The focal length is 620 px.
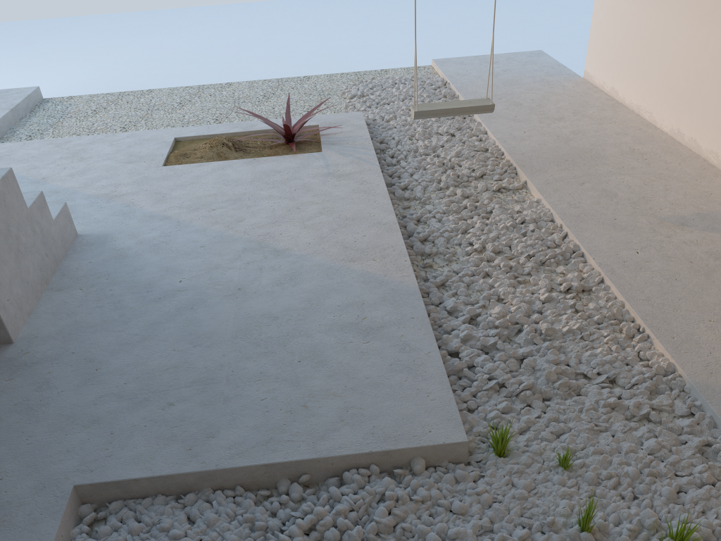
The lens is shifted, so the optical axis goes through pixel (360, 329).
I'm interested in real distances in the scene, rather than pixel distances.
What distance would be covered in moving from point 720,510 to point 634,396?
49 centimetres

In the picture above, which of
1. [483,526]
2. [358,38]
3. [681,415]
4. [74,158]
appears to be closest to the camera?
[483,526]

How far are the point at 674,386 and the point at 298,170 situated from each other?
8.04 ft

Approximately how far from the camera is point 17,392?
7.28 feet

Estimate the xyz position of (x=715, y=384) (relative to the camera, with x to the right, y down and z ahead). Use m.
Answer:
(1.22, 0.19, 2.13)

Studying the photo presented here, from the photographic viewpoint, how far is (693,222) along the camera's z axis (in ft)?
10.0

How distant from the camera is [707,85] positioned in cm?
359

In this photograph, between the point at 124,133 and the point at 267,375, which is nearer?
the point at 267,375

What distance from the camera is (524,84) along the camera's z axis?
5141 millimetres

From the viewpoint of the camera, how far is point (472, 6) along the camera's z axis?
11.9 m

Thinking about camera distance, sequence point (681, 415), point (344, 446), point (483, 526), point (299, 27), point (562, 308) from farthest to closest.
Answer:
point (299, 27) → point (562, 308) → point (681, 415) → point (344, 446) → point (483, 526)

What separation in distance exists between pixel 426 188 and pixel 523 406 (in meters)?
1.92

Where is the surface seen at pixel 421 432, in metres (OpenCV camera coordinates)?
(0.19, 0.32, 1.94)

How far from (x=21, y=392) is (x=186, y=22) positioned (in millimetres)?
12150

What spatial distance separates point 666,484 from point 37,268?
259cm

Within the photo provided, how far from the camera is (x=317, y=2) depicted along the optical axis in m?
13.4

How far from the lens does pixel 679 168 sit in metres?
3.60

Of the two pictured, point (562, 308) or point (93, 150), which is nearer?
point (562, 308)

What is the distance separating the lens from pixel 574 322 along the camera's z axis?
2.46 m

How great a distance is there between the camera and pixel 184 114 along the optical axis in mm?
5191

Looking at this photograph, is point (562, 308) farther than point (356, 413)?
Yes

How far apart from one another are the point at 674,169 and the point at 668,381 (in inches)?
75.7

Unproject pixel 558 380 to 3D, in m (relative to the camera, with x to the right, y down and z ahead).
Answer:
(0.71, 0.18, 2.22)
